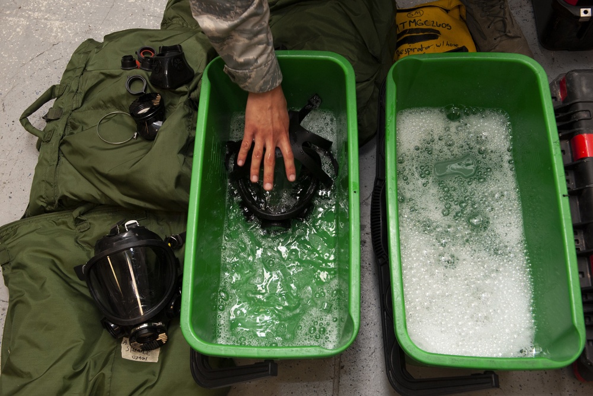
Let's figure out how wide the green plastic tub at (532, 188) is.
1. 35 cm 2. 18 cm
1
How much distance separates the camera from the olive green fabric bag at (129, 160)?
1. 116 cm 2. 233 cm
1
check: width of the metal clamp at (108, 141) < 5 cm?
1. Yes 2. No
2
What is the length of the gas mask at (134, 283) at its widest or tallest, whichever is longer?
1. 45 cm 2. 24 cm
2
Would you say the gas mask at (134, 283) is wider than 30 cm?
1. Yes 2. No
2
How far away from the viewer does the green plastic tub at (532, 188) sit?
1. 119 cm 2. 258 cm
1
